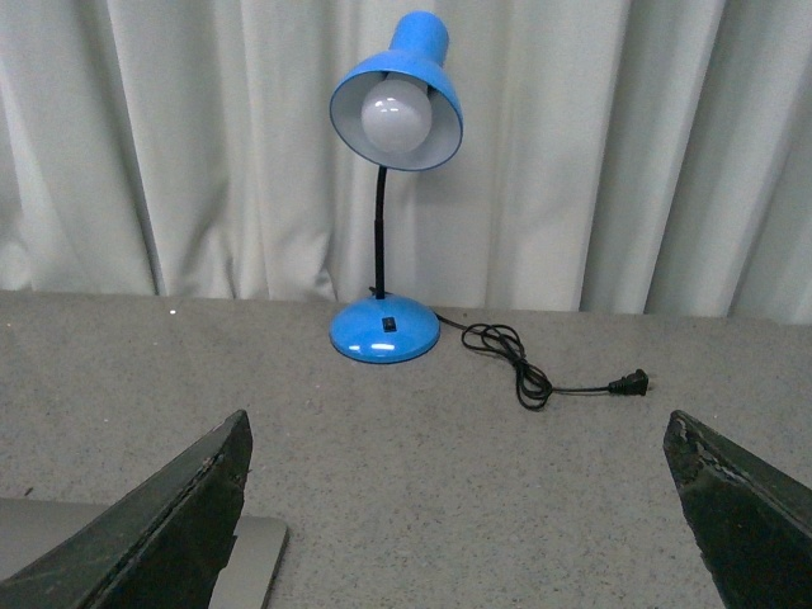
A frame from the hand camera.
Question: What is the separation between the fingertips and the laptop at (248, 558)?
Answer: around 13.3 in

